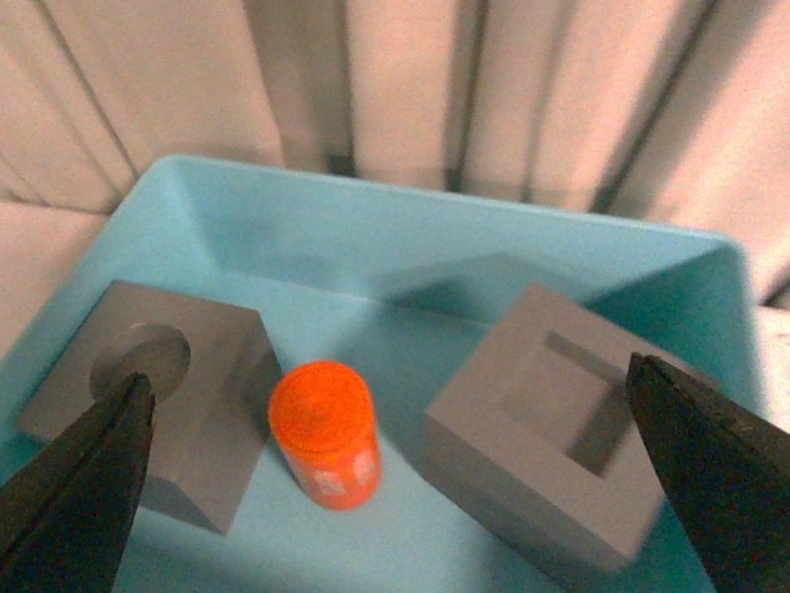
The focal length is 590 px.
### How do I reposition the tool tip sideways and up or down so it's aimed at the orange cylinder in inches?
0.3 in to the left, 4.8 in down

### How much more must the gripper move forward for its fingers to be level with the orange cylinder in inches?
~4.3 in

